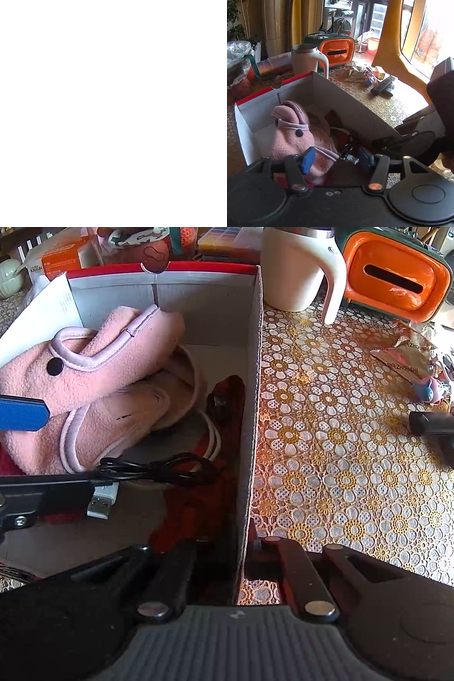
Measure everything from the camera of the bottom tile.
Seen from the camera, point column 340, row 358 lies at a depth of 28.6cm.
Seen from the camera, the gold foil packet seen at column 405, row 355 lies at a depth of 28.6cm.
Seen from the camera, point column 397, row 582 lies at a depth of 6.0cm.
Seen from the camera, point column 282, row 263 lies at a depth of 26.8cm.
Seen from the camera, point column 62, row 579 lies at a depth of 6.3cm.
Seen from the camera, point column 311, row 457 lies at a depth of 21.8cm.
